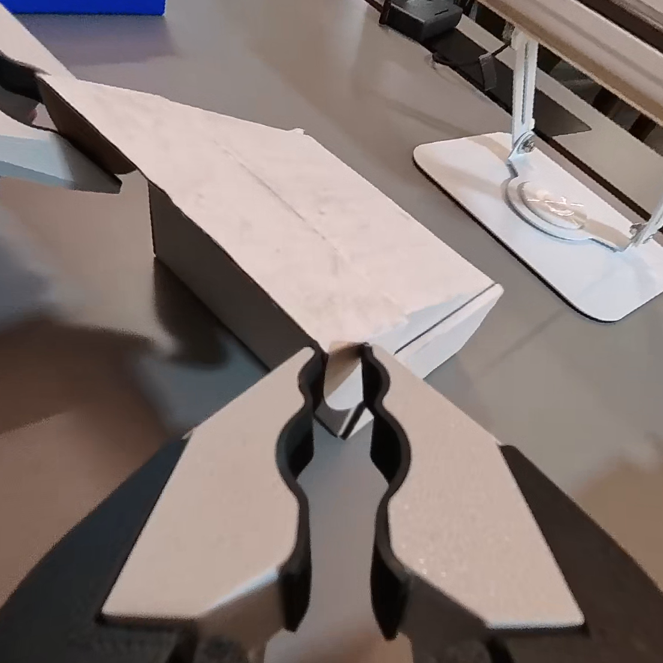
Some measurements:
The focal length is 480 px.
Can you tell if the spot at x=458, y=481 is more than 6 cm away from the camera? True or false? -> true
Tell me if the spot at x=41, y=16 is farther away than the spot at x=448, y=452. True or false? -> true
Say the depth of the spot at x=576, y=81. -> Roughly 264.2 cm.
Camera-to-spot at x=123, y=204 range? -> Roughly 30.6 cm.
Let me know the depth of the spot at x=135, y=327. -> 24.8 cm from the camera.
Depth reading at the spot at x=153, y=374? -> Its depth is about 23.2 cm.
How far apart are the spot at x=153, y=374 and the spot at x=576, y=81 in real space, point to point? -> Just about 304.8 cm.
